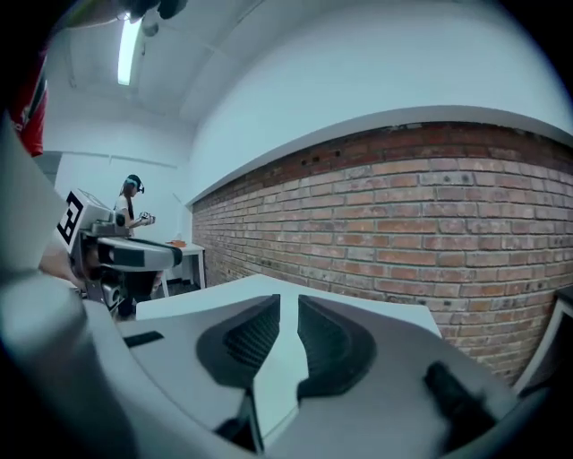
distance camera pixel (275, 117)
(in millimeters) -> 671 millimeters.
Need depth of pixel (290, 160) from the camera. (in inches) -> 30.5 inches.
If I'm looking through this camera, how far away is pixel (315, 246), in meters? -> 0.668 meters.
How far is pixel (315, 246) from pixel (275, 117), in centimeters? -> 78.5 centimeters.
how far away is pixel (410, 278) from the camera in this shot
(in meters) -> 0.401 meters.
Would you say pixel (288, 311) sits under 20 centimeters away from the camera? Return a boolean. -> False
